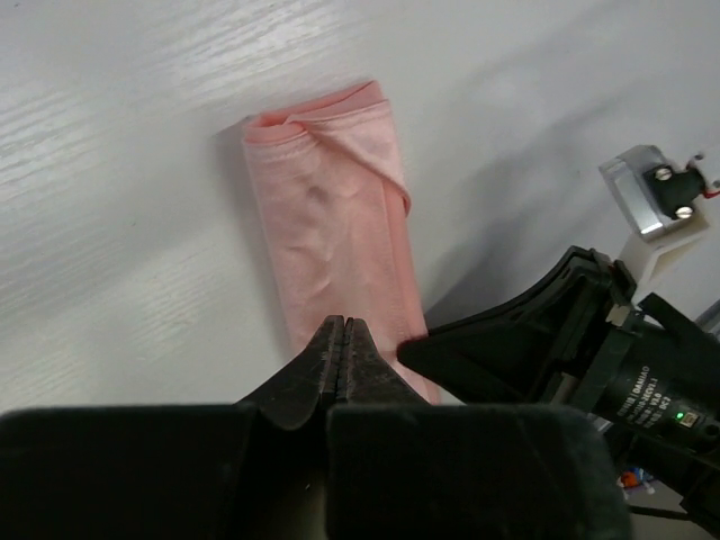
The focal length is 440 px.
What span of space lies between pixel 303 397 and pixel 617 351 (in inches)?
7.27

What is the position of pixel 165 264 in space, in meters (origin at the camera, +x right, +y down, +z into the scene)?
(-0.090, -0.005, 0.201)

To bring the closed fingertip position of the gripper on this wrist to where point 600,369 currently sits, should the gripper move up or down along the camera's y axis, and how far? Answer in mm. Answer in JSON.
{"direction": "down", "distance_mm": 29}

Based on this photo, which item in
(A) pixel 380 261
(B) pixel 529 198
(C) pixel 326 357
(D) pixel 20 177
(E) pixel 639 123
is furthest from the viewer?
(E) pixel 639 123

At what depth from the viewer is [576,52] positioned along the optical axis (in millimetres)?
277

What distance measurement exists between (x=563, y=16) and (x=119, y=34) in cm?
24.4

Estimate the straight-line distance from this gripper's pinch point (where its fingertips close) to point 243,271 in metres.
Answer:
0.09

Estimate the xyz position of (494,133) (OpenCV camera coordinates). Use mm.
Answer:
(80, -87, 266)

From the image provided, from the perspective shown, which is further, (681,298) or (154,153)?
(681,298)

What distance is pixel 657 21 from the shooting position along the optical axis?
0.30 metres

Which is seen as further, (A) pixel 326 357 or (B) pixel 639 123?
(B) pixel 639 123

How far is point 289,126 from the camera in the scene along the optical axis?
0.609 ft

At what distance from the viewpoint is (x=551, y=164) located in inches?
11.69

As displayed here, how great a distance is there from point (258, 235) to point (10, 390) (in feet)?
0.41

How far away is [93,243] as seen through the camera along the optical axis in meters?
0.18

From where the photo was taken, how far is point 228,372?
0.23 m

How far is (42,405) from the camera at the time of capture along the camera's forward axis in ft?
0.64

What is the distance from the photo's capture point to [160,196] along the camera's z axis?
0.626 ft

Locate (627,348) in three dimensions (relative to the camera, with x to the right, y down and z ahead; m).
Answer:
(0.127, 0.034, 0.209)

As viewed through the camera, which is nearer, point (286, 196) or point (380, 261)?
point (286, 196)

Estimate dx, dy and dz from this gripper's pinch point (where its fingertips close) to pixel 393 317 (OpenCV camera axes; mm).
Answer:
(23, 7, 99)

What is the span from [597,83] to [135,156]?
0.948 ft

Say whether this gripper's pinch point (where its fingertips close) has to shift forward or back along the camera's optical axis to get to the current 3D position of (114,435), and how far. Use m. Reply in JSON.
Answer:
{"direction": "back", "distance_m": 0.117}

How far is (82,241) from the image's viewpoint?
18.2cm

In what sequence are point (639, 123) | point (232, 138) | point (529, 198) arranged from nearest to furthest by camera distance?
point (232, 138) → point (529, 198) → point (639, 123)

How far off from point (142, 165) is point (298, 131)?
0.221 ft

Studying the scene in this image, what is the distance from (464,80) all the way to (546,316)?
0.450 ft
